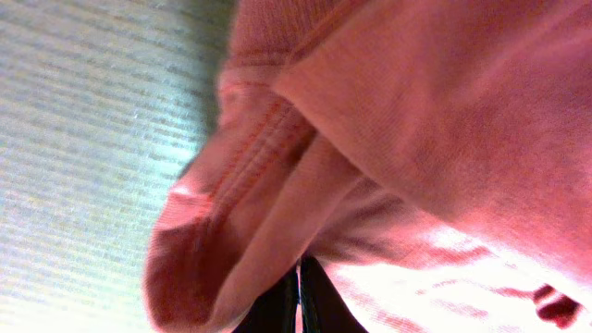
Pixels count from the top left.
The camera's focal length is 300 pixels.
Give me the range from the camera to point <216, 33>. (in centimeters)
About 6.8cm
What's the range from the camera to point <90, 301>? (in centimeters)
About 11.8cm
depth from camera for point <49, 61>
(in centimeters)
About 7.2cm
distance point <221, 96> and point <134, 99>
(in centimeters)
About 2.3cm
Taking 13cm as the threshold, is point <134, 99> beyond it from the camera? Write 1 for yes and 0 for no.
0
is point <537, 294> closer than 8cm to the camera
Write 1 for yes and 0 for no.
0
